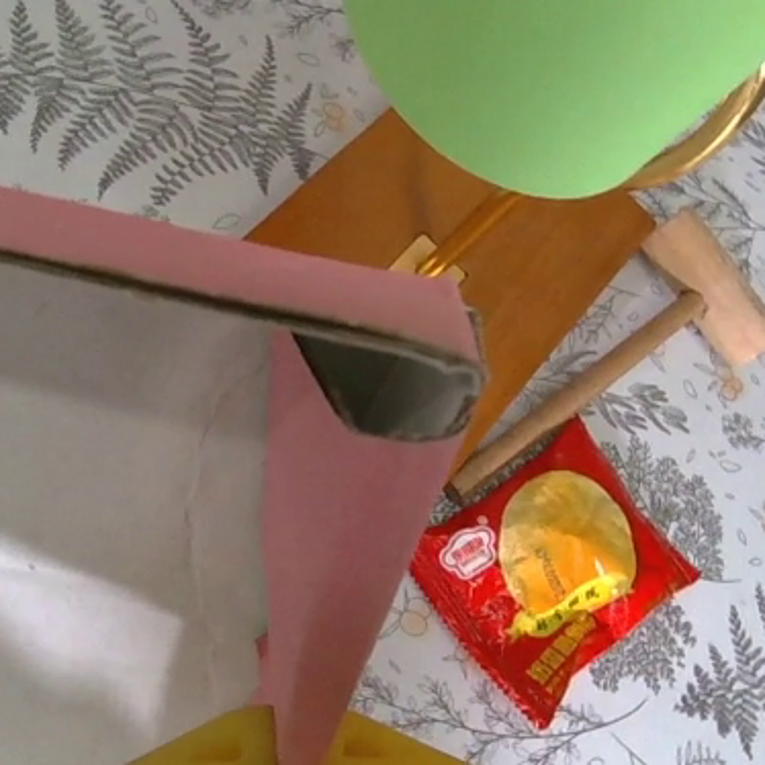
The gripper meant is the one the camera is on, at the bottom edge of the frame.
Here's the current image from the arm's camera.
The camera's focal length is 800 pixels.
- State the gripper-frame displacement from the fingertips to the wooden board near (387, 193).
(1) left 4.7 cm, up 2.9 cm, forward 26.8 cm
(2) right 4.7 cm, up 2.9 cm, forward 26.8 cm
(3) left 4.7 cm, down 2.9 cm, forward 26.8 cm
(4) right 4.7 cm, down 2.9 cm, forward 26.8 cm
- 2
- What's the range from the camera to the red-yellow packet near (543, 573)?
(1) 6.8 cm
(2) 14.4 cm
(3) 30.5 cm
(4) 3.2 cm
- 3
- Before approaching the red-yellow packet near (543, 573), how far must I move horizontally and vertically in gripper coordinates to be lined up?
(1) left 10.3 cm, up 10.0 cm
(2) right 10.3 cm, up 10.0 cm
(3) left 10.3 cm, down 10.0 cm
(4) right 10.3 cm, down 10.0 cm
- 4
